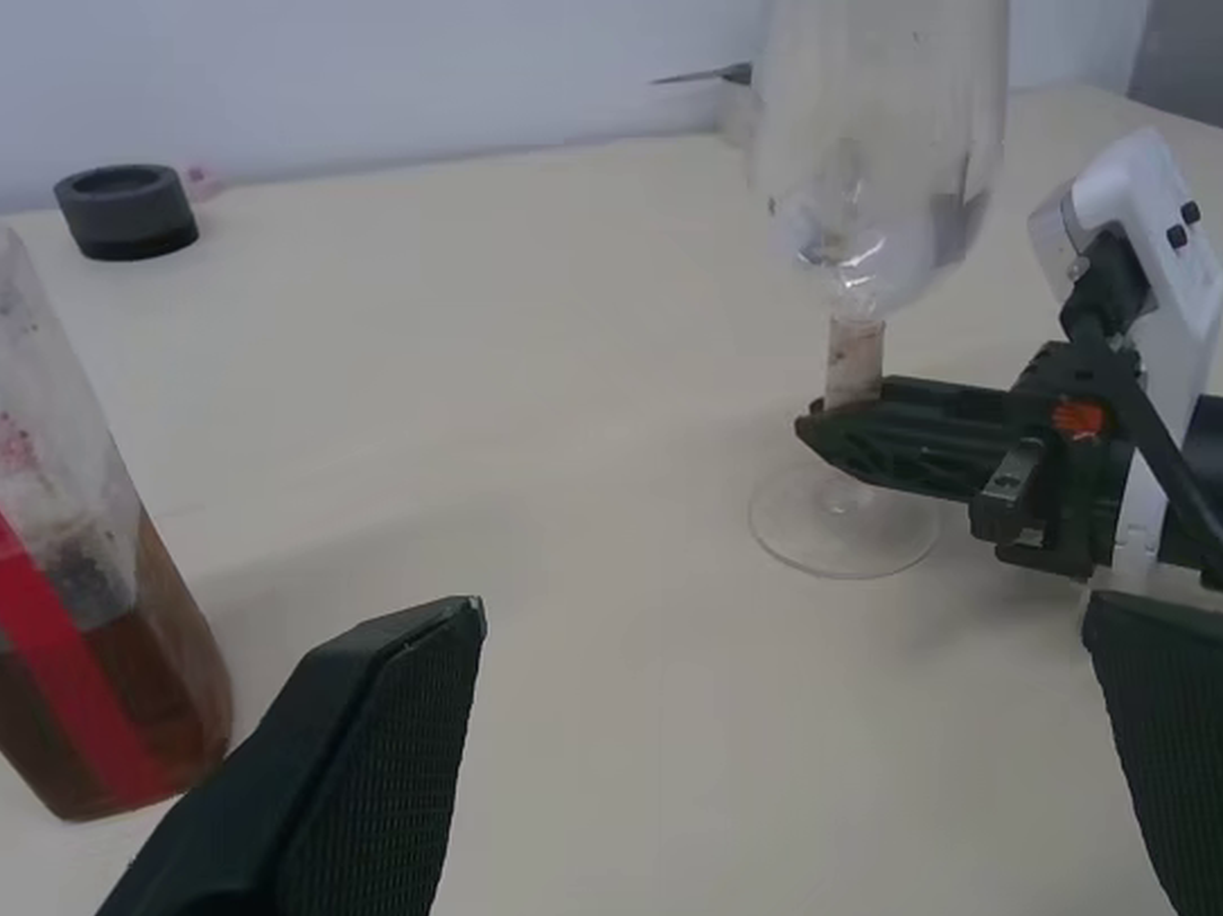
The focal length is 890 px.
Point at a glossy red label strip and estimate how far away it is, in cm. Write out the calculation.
Location: (23, 603)
Edges: (32, 674), (84, 642)
Span in pixels = √((84 - 32)² + (674 - 642)²) = 61 px
True span ≈ 1.3 cm
Depth = focal length × true span / span in pixels = 890 × 1.3 / 61 = 19.0 cm
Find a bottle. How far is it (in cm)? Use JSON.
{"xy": [109, 693], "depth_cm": 20.7}
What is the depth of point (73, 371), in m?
0.205
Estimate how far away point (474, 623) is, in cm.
10.0
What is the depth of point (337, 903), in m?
0.064
